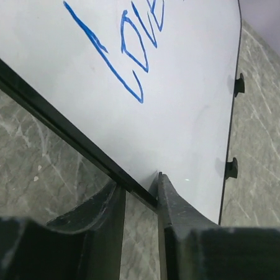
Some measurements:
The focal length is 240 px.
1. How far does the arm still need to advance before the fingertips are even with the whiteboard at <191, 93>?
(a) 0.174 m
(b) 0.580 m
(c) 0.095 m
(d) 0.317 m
c
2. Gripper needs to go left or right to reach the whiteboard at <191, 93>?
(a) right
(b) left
a
